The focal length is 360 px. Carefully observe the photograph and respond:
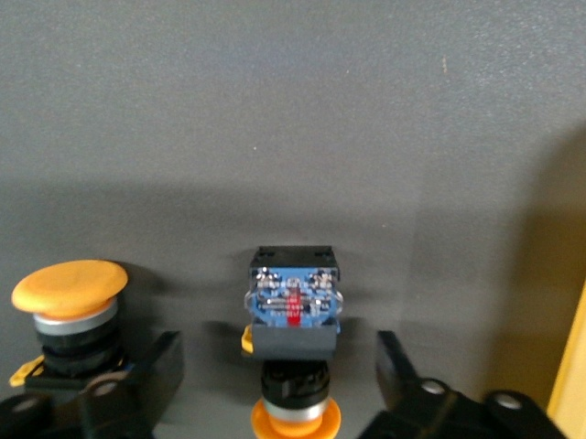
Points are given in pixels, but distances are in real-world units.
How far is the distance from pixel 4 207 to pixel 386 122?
16.8 centimetres

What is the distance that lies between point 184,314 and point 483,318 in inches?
5.43

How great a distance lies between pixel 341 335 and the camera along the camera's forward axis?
16.6 cm

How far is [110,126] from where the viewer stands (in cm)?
14.5

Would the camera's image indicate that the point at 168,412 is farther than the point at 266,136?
Yes

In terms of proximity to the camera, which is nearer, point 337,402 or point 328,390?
point 328,390

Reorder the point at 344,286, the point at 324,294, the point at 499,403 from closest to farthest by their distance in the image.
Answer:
the point at 499,403 < the point at 324,294 < the point at 344,286

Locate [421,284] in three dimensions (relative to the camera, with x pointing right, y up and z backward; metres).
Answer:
(0.057, -0.029, -0.159)

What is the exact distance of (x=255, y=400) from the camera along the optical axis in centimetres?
17.4

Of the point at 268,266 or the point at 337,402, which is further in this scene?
the point at 337,402

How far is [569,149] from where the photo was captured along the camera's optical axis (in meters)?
0.145

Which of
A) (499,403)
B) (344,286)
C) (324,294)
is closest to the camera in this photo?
(499,403)

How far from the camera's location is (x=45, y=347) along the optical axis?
0.464ft

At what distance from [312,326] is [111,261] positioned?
9.5 cm

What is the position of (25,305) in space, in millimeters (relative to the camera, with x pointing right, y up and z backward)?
(-101, -31, -130)

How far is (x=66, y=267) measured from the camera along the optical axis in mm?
151

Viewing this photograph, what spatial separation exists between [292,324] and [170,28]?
12.4cm

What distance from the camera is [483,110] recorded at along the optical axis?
0.467ft

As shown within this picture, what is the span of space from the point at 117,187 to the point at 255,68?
7.6cm

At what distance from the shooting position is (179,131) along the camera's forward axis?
145 mm

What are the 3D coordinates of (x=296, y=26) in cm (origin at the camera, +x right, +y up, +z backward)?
(0.0, 7.5, -13.6)

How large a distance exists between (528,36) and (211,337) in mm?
184

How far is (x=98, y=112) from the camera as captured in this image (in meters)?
0.144
